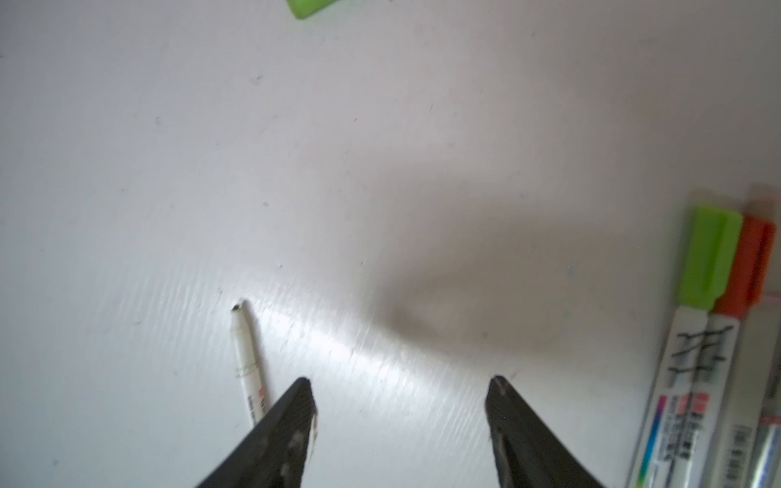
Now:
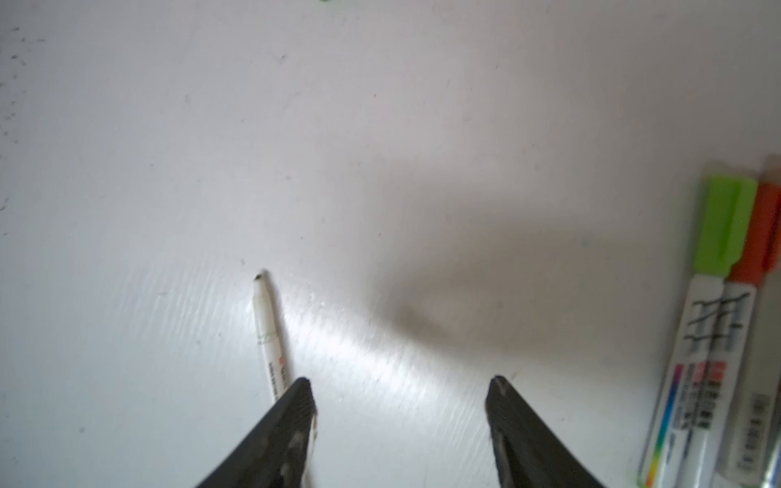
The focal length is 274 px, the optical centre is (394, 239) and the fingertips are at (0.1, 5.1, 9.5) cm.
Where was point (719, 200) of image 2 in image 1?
[705, 232]
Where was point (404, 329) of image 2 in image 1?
[396, 331]
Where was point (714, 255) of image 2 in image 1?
[698, 289]
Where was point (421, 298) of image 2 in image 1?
[414, 298]
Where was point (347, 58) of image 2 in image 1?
[330, 74]
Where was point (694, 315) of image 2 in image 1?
[678, 347]
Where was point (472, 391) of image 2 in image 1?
[468, 393]
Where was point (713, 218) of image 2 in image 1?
[698, 249]
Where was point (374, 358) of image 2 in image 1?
[367, 361]
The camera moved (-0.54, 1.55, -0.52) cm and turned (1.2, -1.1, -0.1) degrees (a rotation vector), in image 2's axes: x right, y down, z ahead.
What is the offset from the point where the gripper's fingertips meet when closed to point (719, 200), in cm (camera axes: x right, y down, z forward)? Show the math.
In image 1: (705, 232)
Lens distortion: small
Without the rotation = (705, 232) rotated by (-1.2, 1.1, 0.1) degrees = (717, 238)
Disparity in y = 238 - 200 = 38 px
Pixels from centre = 238 - 239 = -1 px
Depth = (focal length · move down - pixels from centre · move ahead) / disparity = (274 · 1.55 - (-1) · (-0.52)) / 38 = (424.7 - 0.52) / 38 = 424.18 / 38 = 11.2 cm
Right of the camera = (x - centre x) · depth / focal length = (719 - 394) · 11.2 / 274 = 13.3 cm
Down from the camera = (y - centre y) · depth / focal length = (200 - 239) · 11.2 / 274 = -1.6 cm
Offset = (right, down, depth) - fingertips = (13.3, -1.6, 11.2) - (0.1, 5.1, 9.5) = (13.2, -6.7, 1.7) cm
Would closing now pinch that exact spot? no
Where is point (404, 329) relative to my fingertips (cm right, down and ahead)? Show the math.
In image 1: (396, 331)
Lens distortion: small
Without the rotation = (396, 331) rotated by (-1.2, 1.1, 0.1) degrees = (401, 337)
Disparity in y = 337 - 329 = 8 px, too small to triangulate
Depth by eye ≈ 13.9 cm
Right of the camera ≈ 0.5 cm
Down from the camera ≈ 4.2 cm
Offset = (right, down, depth) - fingertips = (0.5, 4.2, 13.9) - (0.1, 5.1, 9.5) = (0.4, -0.9, 4.4) cm
Would closing now pinch that exact spot? no
